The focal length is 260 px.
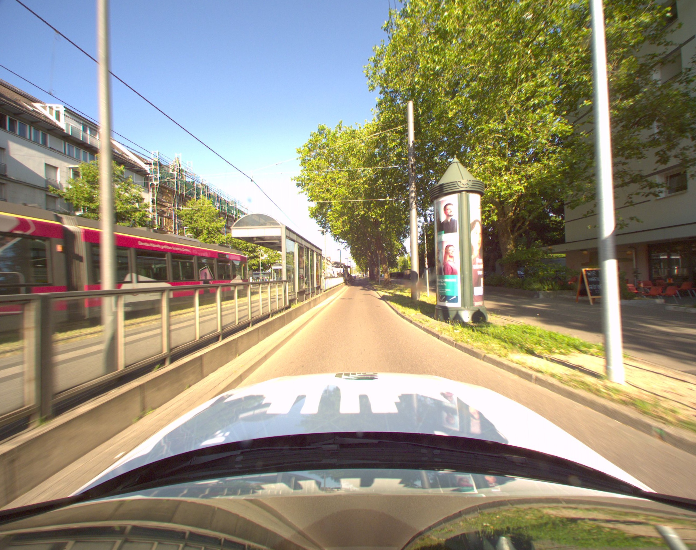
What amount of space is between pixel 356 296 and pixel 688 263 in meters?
17.8

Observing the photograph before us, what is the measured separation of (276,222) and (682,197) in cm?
1888

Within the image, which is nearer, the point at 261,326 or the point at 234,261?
the point at 261,326

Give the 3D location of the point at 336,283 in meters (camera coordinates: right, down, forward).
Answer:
(-1.61, 0.93, 25.53)

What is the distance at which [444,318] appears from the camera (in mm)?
8215

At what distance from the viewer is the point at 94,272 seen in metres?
8.04

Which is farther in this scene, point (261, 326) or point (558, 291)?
point (558, 291)

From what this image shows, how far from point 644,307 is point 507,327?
6087 mm

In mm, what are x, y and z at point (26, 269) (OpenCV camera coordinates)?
(-7968, -90, 6353)

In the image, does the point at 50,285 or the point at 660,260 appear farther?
the point at 660,260

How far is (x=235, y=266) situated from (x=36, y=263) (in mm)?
10443

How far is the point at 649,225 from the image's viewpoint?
14.0 m

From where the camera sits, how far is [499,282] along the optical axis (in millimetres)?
16270

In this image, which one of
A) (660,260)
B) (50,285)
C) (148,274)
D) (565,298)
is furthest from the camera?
(660,260)

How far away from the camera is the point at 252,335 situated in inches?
211

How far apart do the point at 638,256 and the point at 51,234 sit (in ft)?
82.5

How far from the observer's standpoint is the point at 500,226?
1661 cm

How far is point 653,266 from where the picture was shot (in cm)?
1404

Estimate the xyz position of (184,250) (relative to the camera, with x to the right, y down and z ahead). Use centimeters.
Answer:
(-789, -106, 1223)

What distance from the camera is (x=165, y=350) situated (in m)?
3.19

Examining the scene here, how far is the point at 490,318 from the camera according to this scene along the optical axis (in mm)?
7447

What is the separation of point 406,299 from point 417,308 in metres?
4.59

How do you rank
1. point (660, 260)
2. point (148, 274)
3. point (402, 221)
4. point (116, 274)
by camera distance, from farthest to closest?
point (402, 221) > point (660, 260) > point (148, 274) > point (116, 274)
